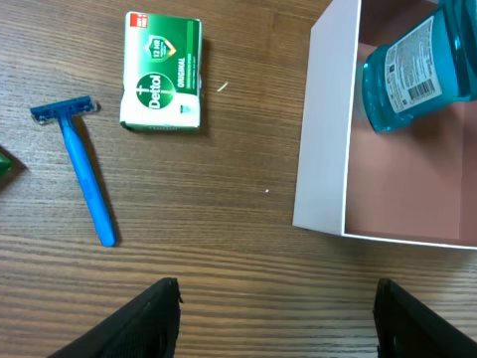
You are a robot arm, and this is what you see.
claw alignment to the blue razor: left by 15.8 centimeters / up by 1.5 centimeters
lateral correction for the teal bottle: right
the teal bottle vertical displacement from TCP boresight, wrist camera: up by 4.6 centimeters
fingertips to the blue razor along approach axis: 16.1 centimeters
